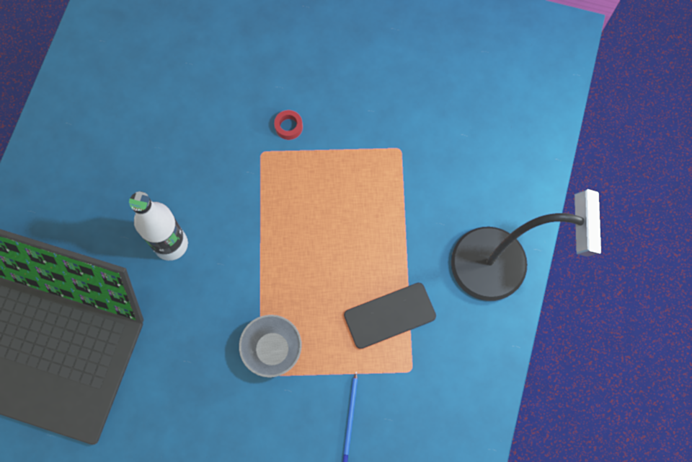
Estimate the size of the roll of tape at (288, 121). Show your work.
Real size ≈ 5.5 cm
Edges: (288, 110), (288, 139)
Apparent size = 139 − 110 = 29 px
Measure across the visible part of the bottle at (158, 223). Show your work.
Real size ≈ 5.7 cm
Edges: (141, 235), (171, 215)
Apparent size = √((171 − 141)² + (235 − 215)²) = 36 px
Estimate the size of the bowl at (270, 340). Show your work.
Real size ≈ 10.0 cm
Edges: (270, 315), (270, 376)
Apparent size = 376 − 315 = 61 px
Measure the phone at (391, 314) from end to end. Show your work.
Real size ≈ 14.7 cm
Edges: (349, 331), (430, 299)
Apparent size = √((430 − 349)² + (331 − 299)²) = 87 px
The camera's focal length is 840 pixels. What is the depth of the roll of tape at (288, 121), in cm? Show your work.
Distance = focal length × real size ÷ apparent size = 840 × 5.5 ÷ 29 = 159.3 cm
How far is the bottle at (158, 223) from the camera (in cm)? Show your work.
Distance = focal length × real size ÷ apparent size = 840 × 5.7 ÷ 36 = 133.0 cm
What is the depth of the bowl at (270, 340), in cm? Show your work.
Distance = focal length × real size ÷ apparent size = 840 × 10.0 ÷ 61 = 137.7 cm
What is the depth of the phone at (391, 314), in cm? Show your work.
Distance = focal length × real size ÷ apparent size = 840 × 14.7 ÷ 87 = 141.9 cm
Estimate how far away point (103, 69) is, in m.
1.551
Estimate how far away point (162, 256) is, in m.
1.426
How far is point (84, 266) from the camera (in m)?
1.263
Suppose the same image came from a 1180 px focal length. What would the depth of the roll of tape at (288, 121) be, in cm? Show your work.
Distance = focal length × real size ÷ apparent size = 1180 × 5.5 ÷ 29 = 223.8 cm
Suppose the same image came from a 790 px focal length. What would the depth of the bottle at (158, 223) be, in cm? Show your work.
Distance = focal length × real size ÷ apparent size = 790 × 5.7 ÷ 36 = 125.1 cm
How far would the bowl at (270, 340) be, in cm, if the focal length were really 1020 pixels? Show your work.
Distance = focal length × real size ÷ apparent size = 1020 × 10.0 ÷ 61 = 167.2 cm
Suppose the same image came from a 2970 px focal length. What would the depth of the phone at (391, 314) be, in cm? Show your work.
Distance = focal length × real size ÷ apparent size = 2970 × 14.7 ÷ 87 = 501.8 cm
